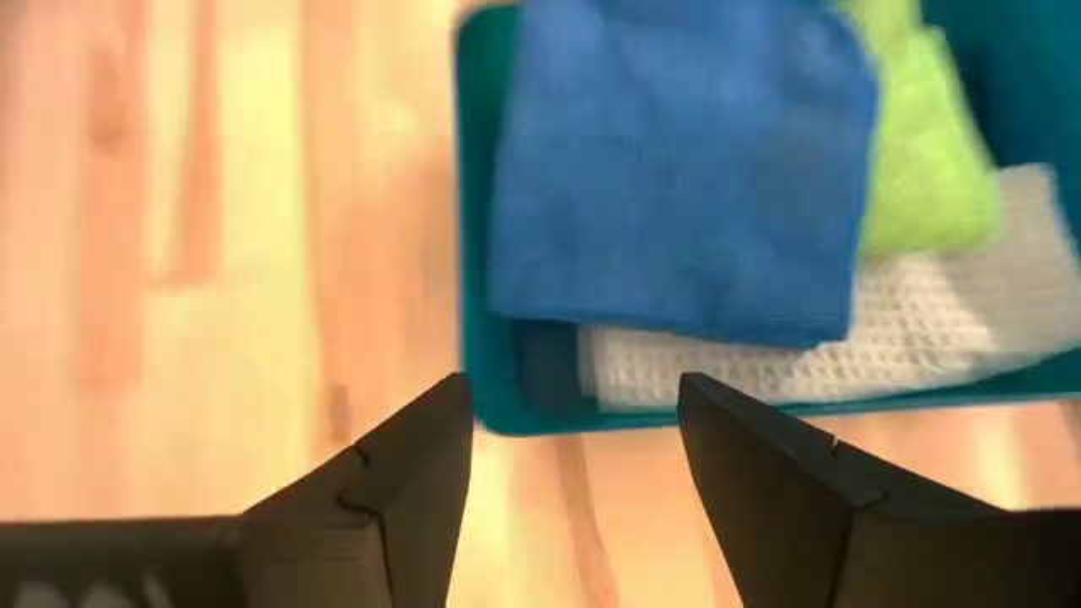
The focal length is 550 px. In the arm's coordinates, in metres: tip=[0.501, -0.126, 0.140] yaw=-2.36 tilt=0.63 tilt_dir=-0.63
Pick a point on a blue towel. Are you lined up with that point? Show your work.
Blue towel: at (688, 119)
Spot straight below the gripper: (597, 426)
Offset right in the image ≈ 0.038 m
Offset up in the image ≈ 0.115 m
Image right, in the arm's axes = (cos(yaw), sin(yaw)) = (cos(-2.36), sin(-2.36)) = (-0.710, -0.704)
Image up, in the arm's axes = (-sin(yaw), cos(yaw)) = (0.704, -0.710)
Move = offset right × image right + offset up × image up = 0.038 × (-0.710, -0.704) + 0.115 × (0.704, -0.710) = (0.054, -0.108) m
New position = tip + move = (0.501, -0.126) + (0.054, -0.108) = (0.555, -0.234) m
Distance to move = √(0.054² + (-0.108)²) = 0.121 m
Lined up (within 0.02 m)? 0.121 ≥ 0.02, so no
